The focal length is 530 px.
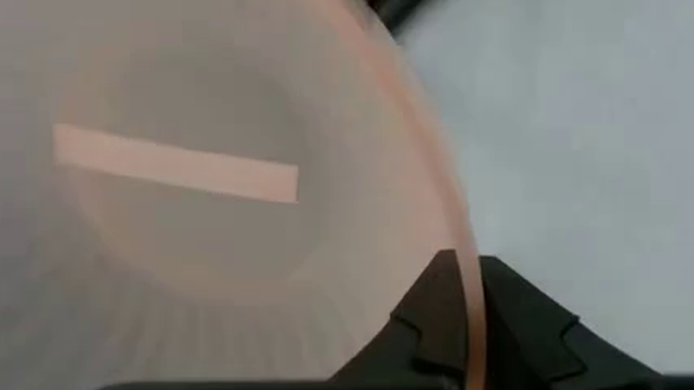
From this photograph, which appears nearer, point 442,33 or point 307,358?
point 307,358

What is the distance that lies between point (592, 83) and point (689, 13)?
0.226 feet

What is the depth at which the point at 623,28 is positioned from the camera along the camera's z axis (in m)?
0.321

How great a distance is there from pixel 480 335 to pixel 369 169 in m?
0.067

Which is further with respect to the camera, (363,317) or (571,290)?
(571,290)

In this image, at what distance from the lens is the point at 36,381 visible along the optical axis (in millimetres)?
158

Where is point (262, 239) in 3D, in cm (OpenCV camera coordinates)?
(-2.4, 1.3, 15.7)

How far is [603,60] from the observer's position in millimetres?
327

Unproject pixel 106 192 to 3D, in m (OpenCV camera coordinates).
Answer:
(-0.069, -0.001, 0.163)

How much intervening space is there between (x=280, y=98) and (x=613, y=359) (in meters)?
0.112

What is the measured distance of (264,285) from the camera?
16.0cm

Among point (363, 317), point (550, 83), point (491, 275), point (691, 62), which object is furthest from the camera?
point (550, 83)

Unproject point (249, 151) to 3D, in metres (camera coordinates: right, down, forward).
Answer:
(-0.027, -0.012, 0.153)

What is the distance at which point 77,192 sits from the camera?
6.44 inches

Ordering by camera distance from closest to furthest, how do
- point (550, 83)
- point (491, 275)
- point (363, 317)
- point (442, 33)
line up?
point (491, 275)
point (363, 317)
point (550, 83)
point (442, 33)

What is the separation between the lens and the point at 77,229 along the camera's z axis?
0.165m

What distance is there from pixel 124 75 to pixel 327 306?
8.4cm

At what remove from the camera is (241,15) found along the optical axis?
13.8cm

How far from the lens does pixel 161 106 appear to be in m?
0.153

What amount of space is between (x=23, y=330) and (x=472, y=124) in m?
0.333

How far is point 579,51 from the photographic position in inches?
13.66

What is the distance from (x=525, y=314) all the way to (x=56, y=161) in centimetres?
14.2

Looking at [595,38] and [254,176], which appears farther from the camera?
[595,38]
